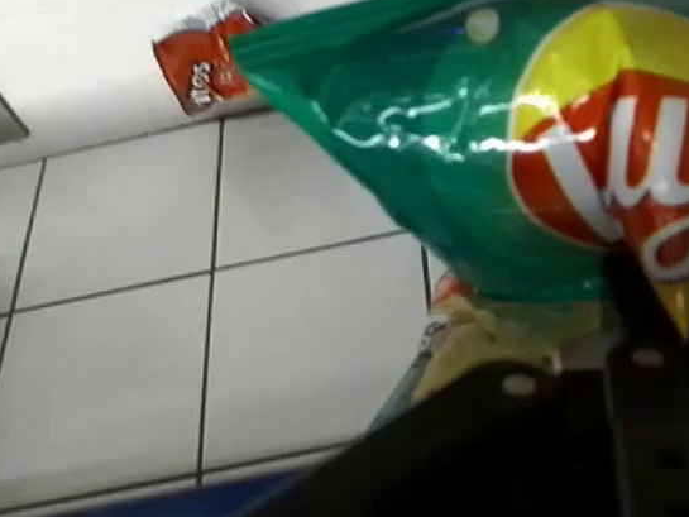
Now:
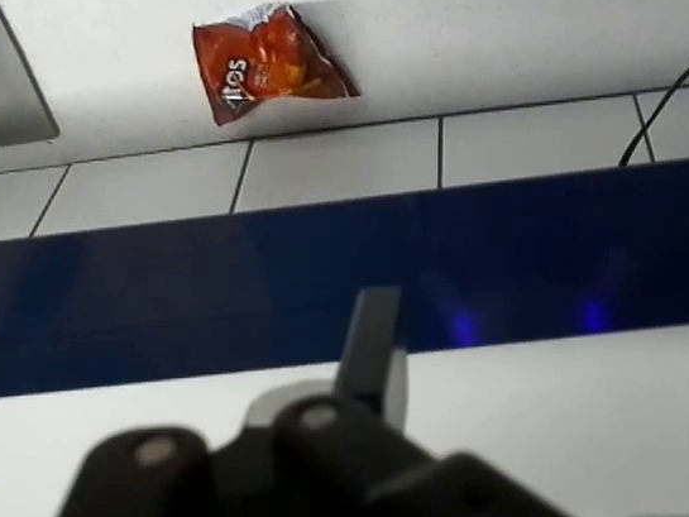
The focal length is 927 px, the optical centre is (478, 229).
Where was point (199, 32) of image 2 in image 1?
[159, 46]
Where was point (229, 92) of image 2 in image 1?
[197, 94]
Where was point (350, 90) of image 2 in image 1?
hidden
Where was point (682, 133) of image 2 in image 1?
hidden
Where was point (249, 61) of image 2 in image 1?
[212, 62]
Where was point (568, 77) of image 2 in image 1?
hidden
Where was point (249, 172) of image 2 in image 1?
[225, 163]
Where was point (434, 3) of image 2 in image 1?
out of view
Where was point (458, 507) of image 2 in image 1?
on the gripper
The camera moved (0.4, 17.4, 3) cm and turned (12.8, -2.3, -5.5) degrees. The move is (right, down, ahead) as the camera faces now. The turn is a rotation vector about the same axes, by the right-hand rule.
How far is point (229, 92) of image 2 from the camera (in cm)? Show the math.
In image 1: (197, 94)
Lens distortion: small
Corrected for the turn = (197, 94) rotated by (-12.8, 2.3, 5.5) degrees = (244, 278)
Shift in y = 278 - 92 = 186 px
Pixels from centre = 278 - 229 = 49 px
Depth = (focal length * move down - pixels from centre * move ahead) / shift = (927 * 17.4 - 49 * 3) / 186 = (16129.8 - 147) / 186 = 15982.8 / 186 = 85.9 cm
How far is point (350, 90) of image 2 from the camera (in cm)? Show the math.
In image 1: hidden, so can't triangulate
Estimated depth ~ 92.2 cm
